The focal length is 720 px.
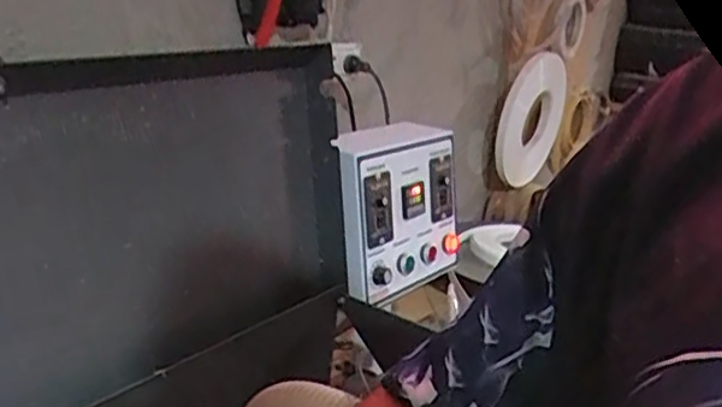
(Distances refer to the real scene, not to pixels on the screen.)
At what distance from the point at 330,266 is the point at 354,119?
0.261 metres

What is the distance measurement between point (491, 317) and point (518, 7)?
4.916 feet

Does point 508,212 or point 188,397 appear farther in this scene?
point 508,212

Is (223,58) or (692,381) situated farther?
(223,58)

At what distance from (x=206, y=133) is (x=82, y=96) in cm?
18.2

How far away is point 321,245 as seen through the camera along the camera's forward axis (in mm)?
1023

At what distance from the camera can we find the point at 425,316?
1.131 m

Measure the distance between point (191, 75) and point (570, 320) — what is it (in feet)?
1.914

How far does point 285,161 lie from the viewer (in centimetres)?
96.8

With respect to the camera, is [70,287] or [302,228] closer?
[70,287]

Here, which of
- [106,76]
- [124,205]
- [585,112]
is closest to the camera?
[106,76]

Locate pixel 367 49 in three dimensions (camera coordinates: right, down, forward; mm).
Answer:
(12, -273, 1287)

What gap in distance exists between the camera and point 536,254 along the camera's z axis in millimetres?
349

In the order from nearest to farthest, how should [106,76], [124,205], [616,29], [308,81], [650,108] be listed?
[650,108]
[106,76]
[124,205]
[308,81]
[616,29]

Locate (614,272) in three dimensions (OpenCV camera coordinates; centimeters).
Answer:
(10.2, 2.8, 29.0)

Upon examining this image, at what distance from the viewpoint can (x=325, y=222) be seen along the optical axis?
1.006m

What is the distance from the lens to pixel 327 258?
1.038 metres

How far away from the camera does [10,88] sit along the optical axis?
0.629m

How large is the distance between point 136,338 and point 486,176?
1216mm

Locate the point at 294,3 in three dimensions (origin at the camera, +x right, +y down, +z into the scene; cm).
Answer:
(-10.1, -30.4, 109.8)

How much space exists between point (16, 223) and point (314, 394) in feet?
1.262

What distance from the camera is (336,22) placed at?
120.4cm

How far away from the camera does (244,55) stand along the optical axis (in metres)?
0.850
